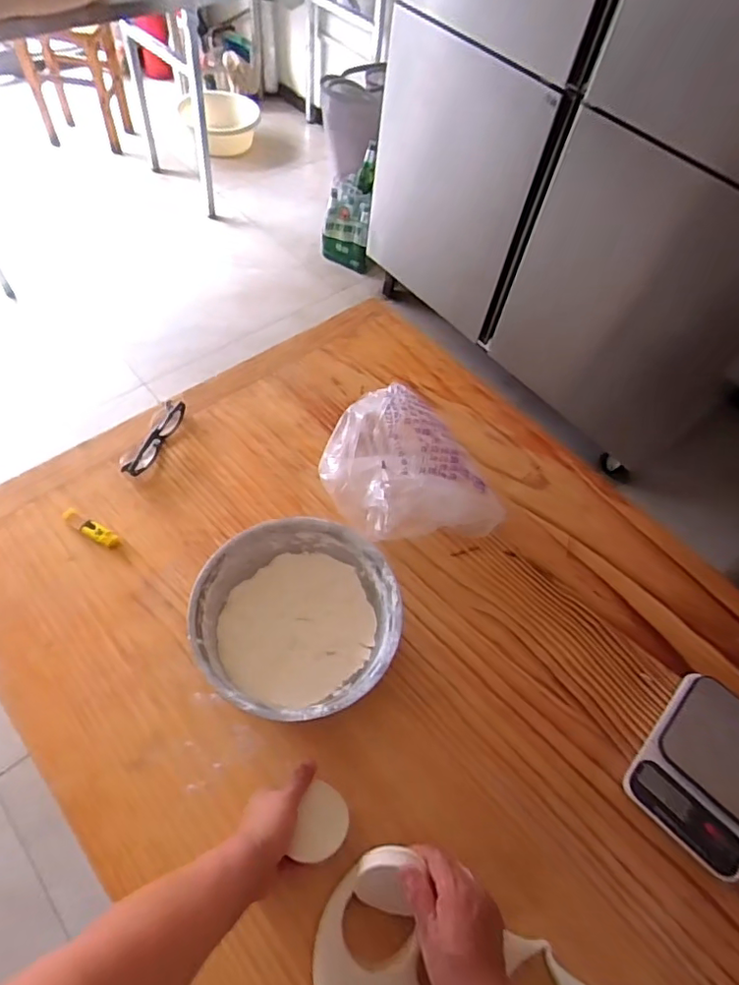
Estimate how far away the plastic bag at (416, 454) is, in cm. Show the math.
Opposite edges: (370, 392), (483, 534)
Actual size ≈ 26.8 cm
Size in pixels = √((483 − 370)² + (534 − 392)²) = 181 px
Focal length ≈ 550 px
Depth = focal length × actual size / size in pixels = 550 × 26.8 / 181 = 81.4 cm
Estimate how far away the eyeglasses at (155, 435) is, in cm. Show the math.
Opposite edges: (183, 402), (126, 474)
Actual size ≈ 14.5 cm
Size in pixels = √((183 − 126)² + (474 − 402)²) = 92 px
Depth = focal length × actual size / size in pixels = 550 × 14.5 / 92 = 86.7 cm
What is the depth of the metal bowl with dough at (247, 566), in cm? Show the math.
Opposite edges: (187, 619), (403, 619)
Actual size ≈ 26.9 cm
Size in pixels = 403 − 187 = 216 px
Depth = focal length × actual size / size in pixels = 550 × 26.9 / 216 = 68.5 cm
